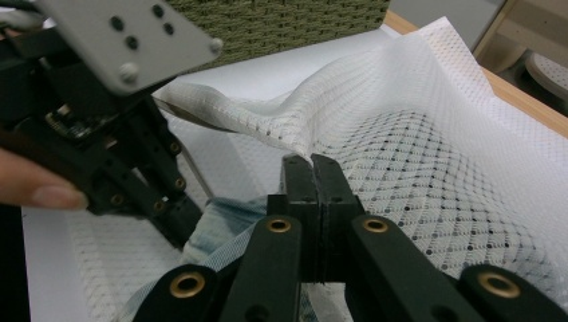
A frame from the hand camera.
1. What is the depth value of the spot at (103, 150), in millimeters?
138 mm
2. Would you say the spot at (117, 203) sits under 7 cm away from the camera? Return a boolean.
false
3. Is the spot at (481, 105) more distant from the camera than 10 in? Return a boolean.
true
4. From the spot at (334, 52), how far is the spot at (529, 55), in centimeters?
174.1 cm
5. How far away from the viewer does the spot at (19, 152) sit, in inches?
4.8 in
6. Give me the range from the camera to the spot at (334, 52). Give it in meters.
0.395 m
